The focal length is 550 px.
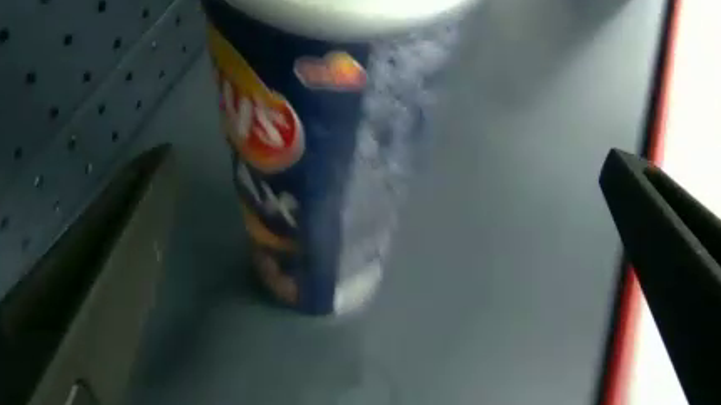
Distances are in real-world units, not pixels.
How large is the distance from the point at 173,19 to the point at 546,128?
0.236 m

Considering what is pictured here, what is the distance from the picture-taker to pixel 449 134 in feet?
1.119

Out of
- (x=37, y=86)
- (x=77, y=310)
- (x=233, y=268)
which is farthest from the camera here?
(x=233, y=268)

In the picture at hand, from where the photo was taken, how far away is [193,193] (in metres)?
0.307

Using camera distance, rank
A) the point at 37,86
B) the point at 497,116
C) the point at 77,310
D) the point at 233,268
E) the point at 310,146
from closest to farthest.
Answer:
the point at 77,310
the point at 310,146
the point at 37,86
the point at 233,268
the point at 497,116

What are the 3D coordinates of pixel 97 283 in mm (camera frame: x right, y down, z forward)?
(-40, 12, 84)

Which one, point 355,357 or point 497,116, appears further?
point 497,116

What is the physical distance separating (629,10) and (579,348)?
27.2 cm

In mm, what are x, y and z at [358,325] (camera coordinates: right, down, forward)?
(-1, 62, 278)

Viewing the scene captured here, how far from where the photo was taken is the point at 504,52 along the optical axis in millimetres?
379

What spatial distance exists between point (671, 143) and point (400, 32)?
334mm

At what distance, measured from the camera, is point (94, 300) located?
0.083m

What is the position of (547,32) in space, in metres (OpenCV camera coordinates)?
(0.134, -0.121, 0.392)

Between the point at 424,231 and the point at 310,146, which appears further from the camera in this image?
the point at 424,231

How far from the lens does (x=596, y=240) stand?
1.011 ft

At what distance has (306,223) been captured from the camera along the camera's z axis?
0.181 m

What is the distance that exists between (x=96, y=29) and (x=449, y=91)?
21.0 centimetres

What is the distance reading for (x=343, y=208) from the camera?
0.173m

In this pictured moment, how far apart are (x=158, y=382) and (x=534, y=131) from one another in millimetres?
257

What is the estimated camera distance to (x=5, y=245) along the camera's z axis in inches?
10.02

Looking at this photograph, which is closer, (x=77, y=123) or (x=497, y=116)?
(x=77, y=123)

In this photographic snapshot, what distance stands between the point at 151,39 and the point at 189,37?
0.131 feet

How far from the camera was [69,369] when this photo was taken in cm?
7.6
